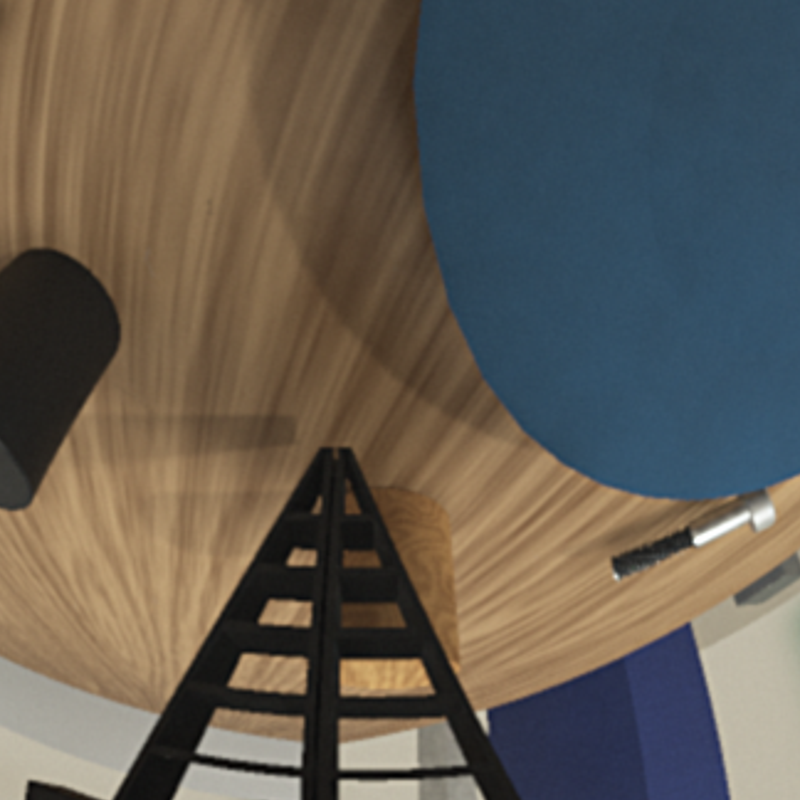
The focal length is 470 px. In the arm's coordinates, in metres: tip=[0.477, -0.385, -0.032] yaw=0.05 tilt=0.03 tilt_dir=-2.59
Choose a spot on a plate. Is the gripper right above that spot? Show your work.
Plate: pixel (697, 117)
Where the gripper would land: (340, 426)
Offset right in the picture ≈ 0.070 m
Offset up in the picture ≈ 0.088 m
Picture right, in the arm's axes = (cos(yaw), sin(yaw)) = (cos(0.05), sin(0.05)) = (0.999, 0.050)
Picture up, in the arm's axes = (-sin(yaw), cos(yaw)) = (-0.050, 0.999)
Move = offset right × picture right + offset up × picture up = 0.070 × (0.999, 0.050) + 0.088 × (-0.050, 0.999) = (0.066, 0.091) m
Goal = tip + move = (0.477, -0.385) + (0.066, 0.091) = (0.543, -0.294) m
Distance to move = √(0.066² + 0.091²) = 0.112 m
Lined up (within 0.02 m)? 0.112 ≥ 0.02, so no
